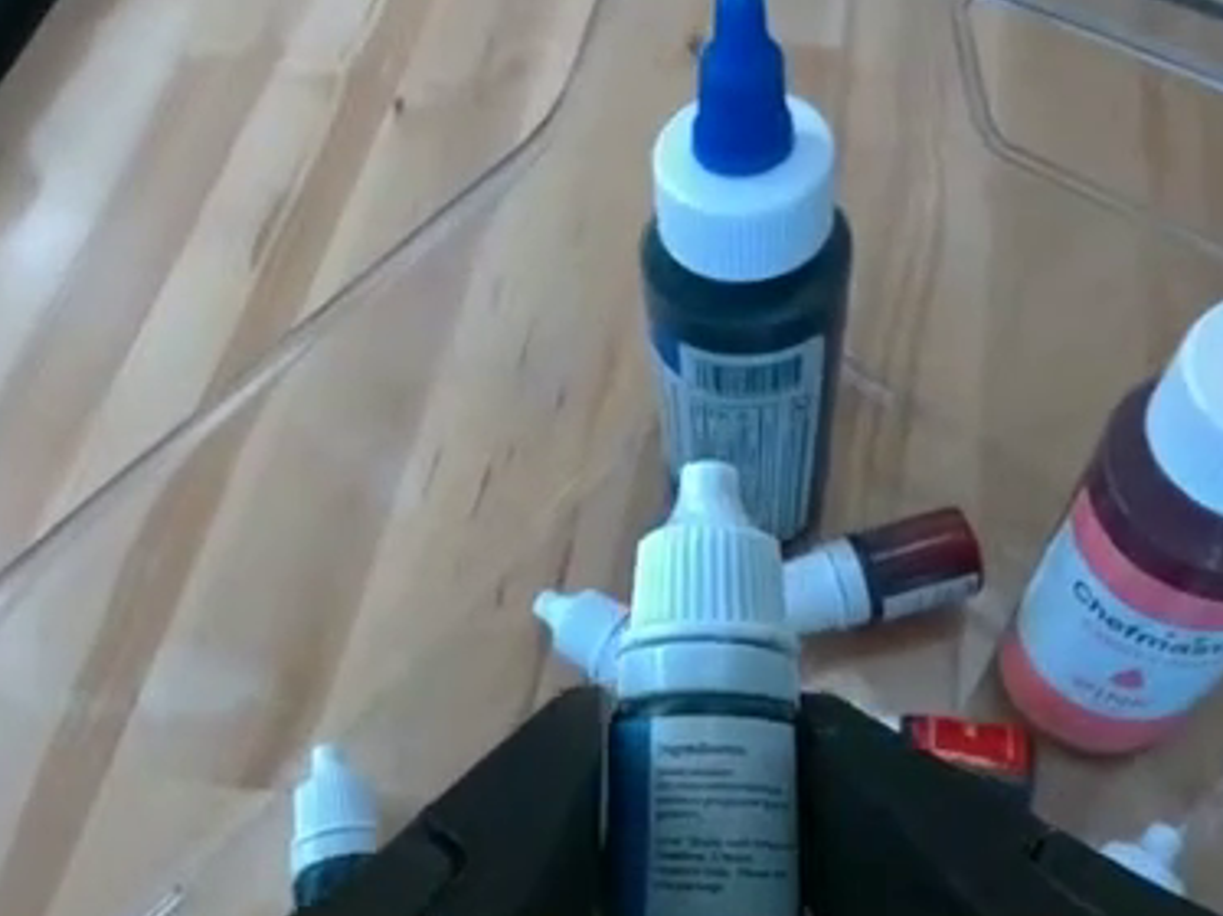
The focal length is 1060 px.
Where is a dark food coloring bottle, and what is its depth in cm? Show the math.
Position in the image: (747, 243)
Edges: (642, 258), (848, 258)
Size in the image = 848 − 642 = 206 px
True size ≈ 3.3 cm
Depth = focal length × true size ÷ size in the image = 1060 × 3.3 ÷ 206 = 17.0 cm
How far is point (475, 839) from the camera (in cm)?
7.2
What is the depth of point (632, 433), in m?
0.253
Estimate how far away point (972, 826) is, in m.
0.076
